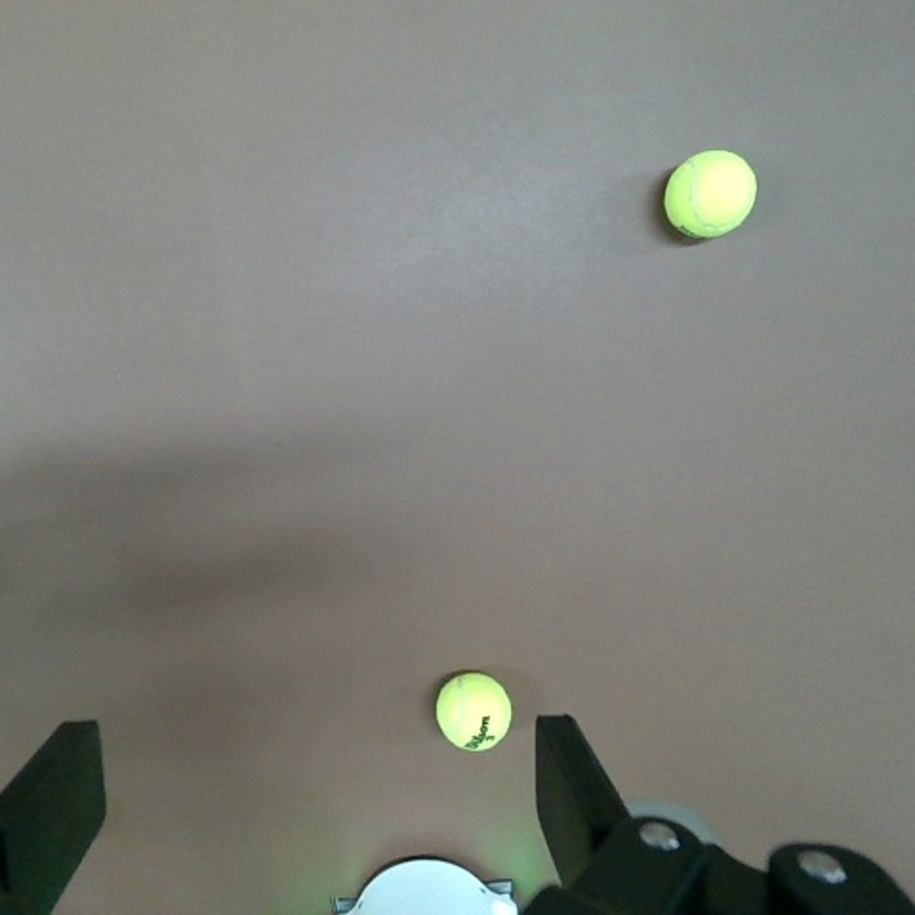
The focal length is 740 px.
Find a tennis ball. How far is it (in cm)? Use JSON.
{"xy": [713, 185], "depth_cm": 55.9}
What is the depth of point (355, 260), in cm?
62.8
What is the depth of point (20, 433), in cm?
66.3
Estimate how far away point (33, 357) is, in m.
0.649
